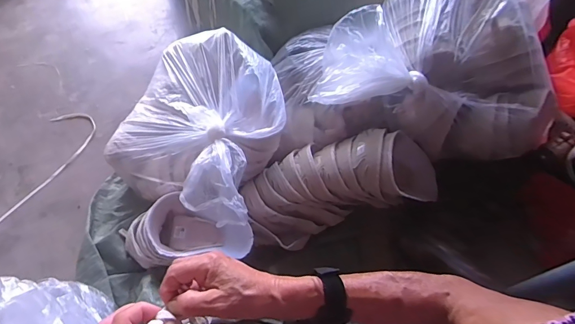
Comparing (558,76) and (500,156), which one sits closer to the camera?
(500,156)

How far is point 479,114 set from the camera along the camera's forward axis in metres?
0.811

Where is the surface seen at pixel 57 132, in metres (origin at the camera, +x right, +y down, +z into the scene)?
(-0.697, -0.090, 1.071)

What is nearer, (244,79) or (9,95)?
(244,79)

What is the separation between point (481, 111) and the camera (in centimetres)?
80.8

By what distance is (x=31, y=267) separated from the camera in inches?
34.38

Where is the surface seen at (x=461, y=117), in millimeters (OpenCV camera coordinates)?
(361, -94, 822)

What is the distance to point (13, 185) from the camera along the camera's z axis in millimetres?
985

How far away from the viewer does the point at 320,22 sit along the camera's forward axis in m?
0.974

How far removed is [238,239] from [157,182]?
0.243 meters

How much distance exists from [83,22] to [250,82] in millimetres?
942

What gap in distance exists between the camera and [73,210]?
957 mm

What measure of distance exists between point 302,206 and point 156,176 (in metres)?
0.358

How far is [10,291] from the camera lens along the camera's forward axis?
1.854 ft

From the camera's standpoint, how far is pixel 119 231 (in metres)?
0.884

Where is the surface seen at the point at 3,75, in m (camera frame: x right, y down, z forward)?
(-0.957, -0.291, 1.170)

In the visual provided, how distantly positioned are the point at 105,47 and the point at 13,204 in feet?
2.042

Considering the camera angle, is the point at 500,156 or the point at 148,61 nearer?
the point at 500,156

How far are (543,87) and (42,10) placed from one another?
1.631 metres

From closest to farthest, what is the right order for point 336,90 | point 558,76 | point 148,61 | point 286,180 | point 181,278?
point 181,278 < point 336,90 < point 286,180 < point 558,76 < point 148,61

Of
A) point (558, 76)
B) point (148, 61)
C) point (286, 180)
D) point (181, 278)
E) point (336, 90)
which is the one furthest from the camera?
point (148, 61)

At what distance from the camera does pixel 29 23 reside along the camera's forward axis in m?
1.317

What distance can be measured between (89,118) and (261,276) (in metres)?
0.964
